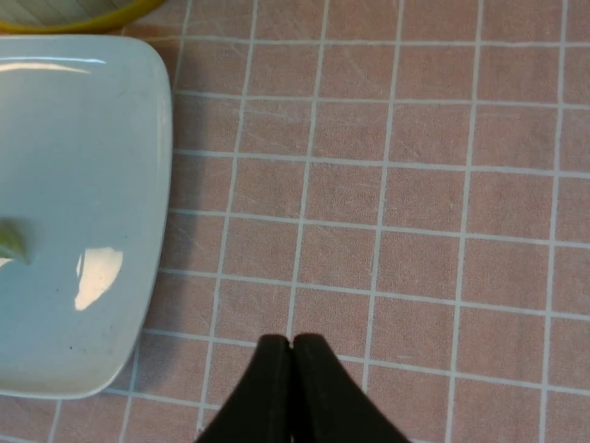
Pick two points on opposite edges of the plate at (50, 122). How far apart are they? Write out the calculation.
Real size ≈ 24.2 cm
Edge pixels: (19, 36), (19, 396)
Size in the image = 396 - 36 = 360 px
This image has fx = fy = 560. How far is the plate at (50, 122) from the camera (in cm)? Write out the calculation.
Distance = focal length × real size / size in the image = 560 × 24.2 / 360 = 37.6 cm
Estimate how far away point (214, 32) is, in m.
0.380
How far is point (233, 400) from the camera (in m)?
0.088
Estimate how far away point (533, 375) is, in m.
0.304
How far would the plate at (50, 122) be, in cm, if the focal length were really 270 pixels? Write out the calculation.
Distance = focal length × real size / size in the image = 270 × 24.2 / 360 = 18.1 cm
